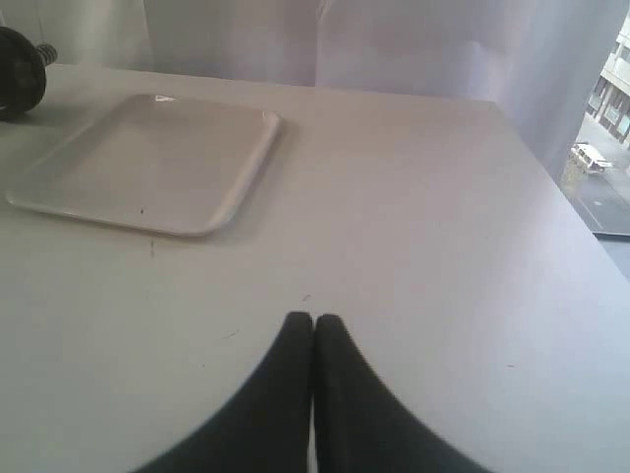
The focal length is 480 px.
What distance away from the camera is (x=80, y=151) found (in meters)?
0.498

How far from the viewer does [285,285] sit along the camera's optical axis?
35.8cm

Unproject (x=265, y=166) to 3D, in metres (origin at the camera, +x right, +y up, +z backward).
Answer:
(-0.050, 0.049, -0.500)

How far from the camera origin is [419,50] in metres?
0.662

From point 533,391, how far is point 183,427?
205 millimetres

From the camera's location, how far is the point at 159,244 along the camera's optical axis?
1.275 feet

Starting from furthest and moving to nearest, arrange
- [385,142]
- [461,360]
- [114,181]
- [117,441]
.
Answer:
[385,142] → [114,181] → [461,360] → [117,441]

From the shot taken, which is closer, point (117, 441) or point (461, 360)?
point (117, 441)

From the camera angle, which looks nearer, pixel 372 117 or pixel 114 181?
pixel 114 181

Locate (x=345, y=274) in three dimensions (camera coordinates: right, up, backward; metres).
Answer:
(0.024, -0.047, -0.371)

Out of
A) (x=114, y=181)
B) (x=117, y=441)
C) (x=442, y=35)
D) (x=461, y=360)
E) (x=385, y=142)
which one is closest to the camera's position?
(x=117, y=441)

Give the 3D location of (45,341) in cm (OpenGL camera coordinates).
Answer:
(-16.8, -8.0, -30.6)

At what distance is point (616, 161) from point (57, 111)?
2040 millimetres

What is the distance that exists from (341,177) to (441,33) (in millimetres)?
292

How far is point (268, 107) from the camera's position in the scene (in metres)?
0.621

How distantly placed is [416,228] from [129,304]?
0.790ft

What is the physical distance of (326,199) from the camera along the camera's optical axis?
0.455 meters

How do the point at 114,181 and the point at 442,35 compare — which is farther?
the point at 442,35

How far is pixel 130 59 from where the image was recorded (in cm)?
69.3

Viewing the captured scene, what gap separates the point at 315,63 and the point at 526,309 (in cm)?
45.7

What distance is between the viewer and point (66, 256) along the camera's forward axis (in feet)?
1.216

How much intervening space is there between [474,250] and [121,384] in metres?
0.281

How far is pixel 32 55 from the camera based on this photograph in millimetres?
499
